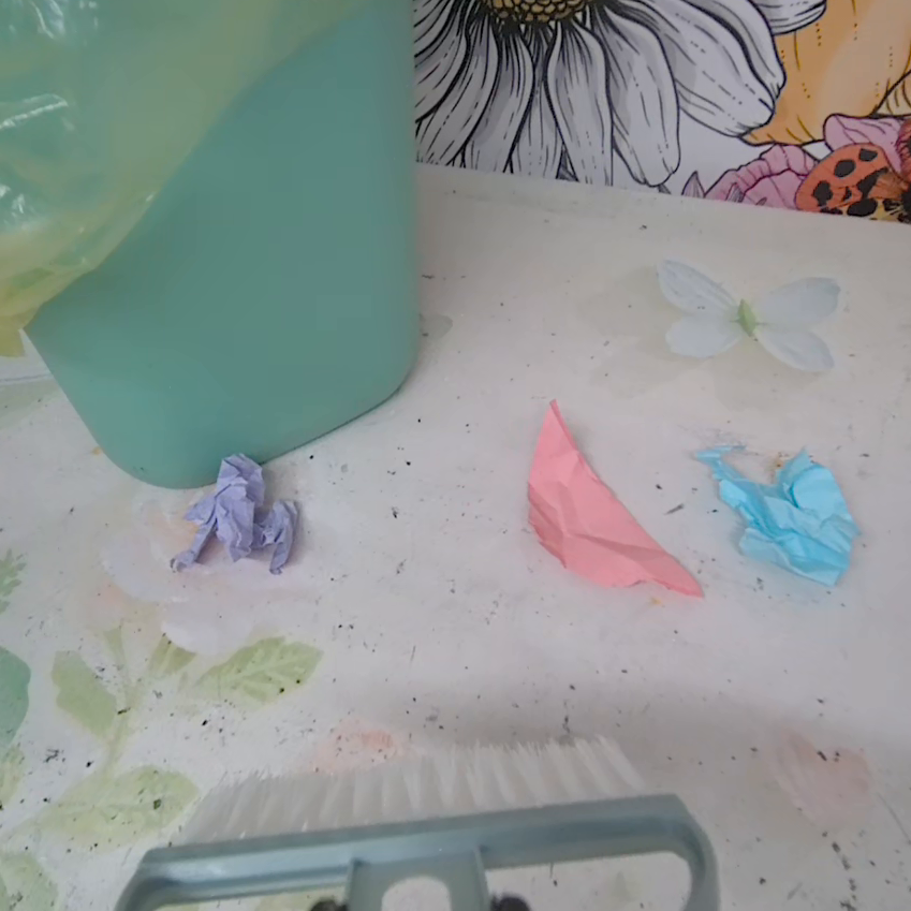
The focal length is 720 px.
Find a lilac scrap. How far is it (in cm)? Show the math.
Position in the image: (229, 516)
Endpoints: (191, 507), (295, 536)
Size in pixels = sqrt((295 - 191)^2 + (536 - 507)^2) = 108 px
True size ≈ 5.2 cm
Depth = focal length * true size / size in pixels = 720 * 5.2 / 108 = 34.7 cm
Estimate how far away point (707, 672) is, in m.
0.30
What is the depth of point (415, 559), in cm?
33.7
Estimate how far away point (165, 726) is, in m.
0.30
